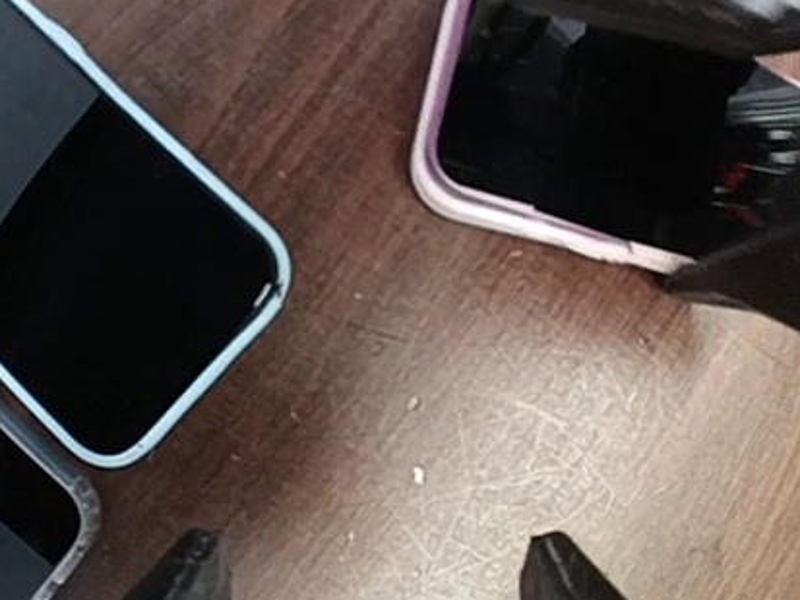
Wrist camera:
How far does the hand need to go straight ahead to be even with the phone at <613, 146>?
10.4 centimeters.

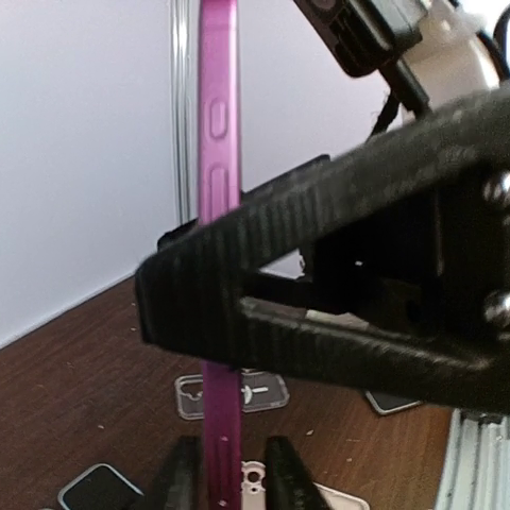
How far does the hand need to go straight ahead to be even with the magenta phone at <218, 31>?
1.3 centimeters.

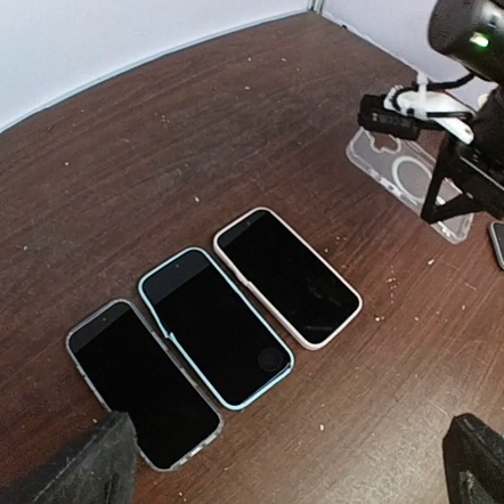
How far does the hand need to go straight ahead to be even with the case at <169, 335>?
19.3 centimeters.

